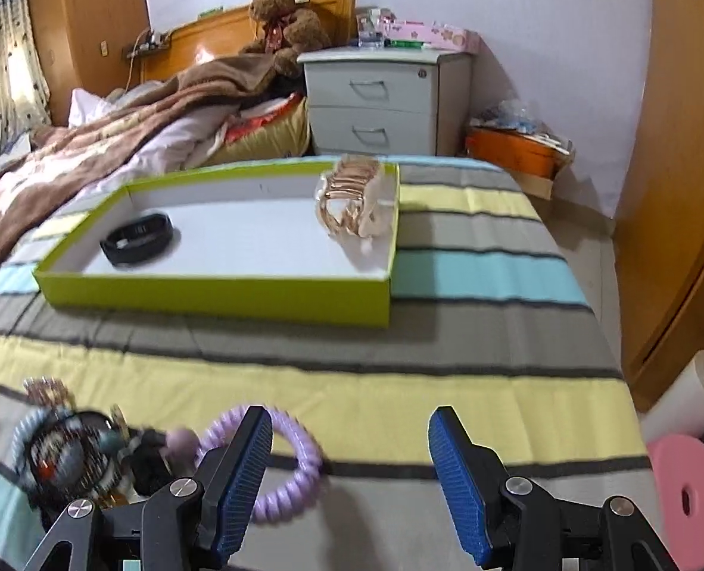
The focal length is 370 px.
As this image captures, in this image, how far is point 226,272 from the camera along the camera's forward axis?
0.766ft

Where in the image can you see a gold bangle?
(351, 204)

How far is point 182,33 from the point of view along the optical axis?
145.2cm

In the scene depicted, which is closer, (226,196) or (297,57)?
(226,196)

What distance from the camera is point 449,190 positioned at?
31.3cm

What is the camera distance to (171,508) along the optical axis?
0.199ft

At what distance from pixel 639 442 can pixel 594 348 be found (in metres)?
0.06

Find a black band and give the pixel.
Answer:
(140, 238)

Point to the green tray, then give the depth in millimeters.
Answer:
(208, 298), 192 millimeters

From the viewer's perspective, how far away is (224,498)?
0.222 feet

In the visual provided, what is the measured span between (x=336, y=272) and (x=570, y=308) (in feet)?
0.48

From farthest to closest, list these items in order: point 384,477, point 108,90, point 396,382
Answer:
1. point 108,90
2. point 396,382
3. point 384,477

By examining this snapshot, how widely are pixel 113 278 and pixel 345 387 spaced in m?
0.16

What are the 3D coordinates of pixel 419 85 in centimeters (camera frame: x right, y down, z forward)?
(16.7, -50.9, 81.8)

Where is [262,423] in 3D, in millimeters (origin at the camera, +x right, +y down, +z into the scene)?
(-27, 41, 101)

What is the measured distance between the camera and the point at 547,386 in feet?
0.51

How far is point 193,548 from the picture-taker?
0.06 meters

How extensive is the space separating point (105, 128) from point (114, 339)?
1.26 metres

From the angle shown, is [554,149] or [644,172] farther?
[554,149]

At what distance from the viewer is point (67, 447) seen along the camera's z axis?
0.12 meters
